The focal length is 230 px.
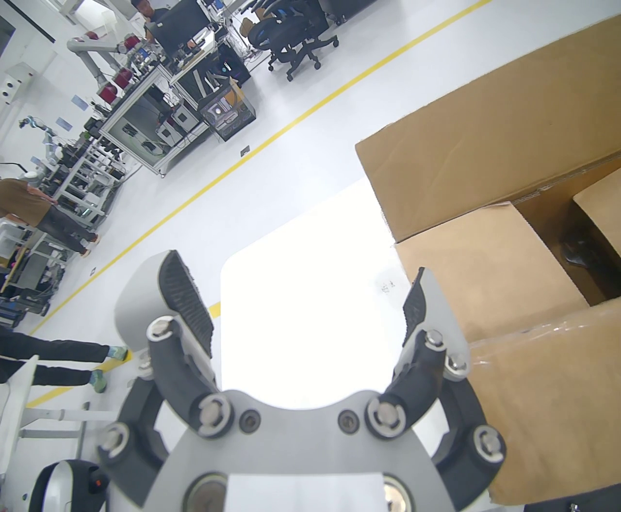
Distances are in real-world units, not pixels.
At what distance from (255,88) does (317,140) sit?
1.940 metres

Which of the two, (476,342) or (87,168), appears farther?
(87,168)

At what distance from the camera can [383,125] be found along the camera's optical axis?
1516 millimetres

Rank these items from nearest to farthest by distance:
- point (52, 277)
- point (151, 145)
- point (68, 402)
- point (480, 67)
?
point (480, 67), point (68, 402), point (151, 145), point (52, 277)

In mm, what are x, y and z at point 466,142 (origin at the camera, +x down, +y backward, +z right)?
(-117, -225, 167)

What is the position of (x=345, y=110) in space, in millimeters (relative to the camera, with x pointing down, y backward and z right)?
(-1170, -1798, 342)

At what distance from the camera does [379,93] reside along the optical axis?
1.678m

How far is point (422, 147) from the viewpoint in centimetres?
23.4

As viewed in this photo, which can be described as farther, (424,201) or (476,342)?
(424,201)

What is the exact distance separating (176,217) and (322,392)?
254.5 cm

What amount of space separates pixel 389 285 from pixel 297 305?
7.54 inches

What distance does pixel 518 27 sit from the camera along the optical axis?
130.0 centimetres

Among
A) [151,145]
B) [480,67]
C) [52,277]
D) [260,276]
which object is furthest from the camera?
[52,277]

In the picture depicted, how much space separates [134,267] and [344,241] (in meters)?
2.716

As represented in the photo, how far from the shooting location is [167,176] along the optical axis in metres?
3.191

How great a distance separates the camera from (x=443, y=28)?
1.661 metres

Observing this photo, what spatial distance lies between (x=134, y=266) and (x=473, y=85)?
3.003m

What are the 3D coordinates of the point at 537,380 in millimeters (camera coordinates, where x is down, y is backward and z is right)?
(89, -153, 170)

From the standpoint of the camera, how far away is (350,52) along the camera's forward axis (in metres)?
2.186

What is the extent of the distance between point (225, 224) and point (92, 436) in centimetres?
191.7

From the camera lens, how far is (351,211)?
0.529m

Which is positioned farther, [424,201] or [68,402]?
[68,402]

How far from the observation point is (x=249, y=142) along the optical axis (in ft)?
7.794
